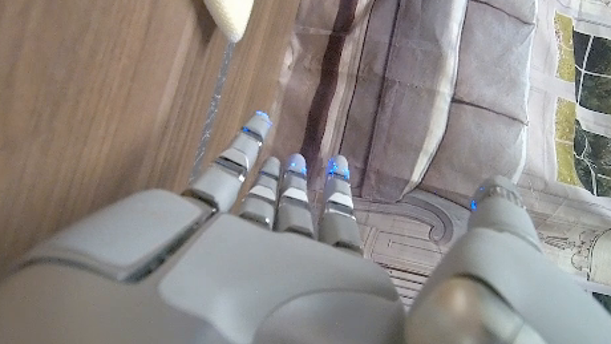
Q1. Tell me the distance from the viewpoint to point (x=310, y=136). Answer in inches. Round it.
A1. It's about 21 in away.

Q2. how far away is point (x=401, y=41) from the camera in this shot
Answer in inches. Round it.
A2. I'd say 20 in.

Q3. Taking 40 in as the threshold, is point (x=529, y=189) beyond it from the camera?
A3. No.

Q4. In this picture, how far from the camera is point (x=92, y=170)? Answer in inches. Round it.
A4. Around 6 in.

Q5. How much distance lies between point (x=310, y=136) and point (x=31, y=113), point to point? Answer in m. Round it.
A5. Estimated: 0.42 m.

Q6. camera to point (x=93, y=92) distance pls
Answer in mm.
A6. Approximately 144 mm.

